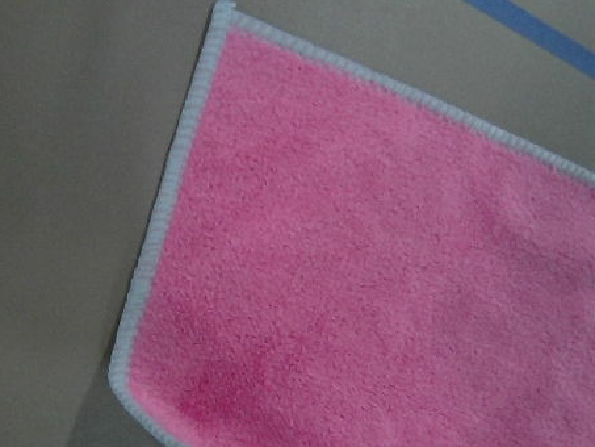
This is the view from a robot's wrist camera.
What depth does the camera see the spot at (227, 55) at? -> 8.2 inches
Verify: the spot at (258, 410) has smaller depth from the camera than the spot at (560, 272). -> yes
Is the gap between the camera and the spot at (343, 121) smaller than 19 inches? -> yes
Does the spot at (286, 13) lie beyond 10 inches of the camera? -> no
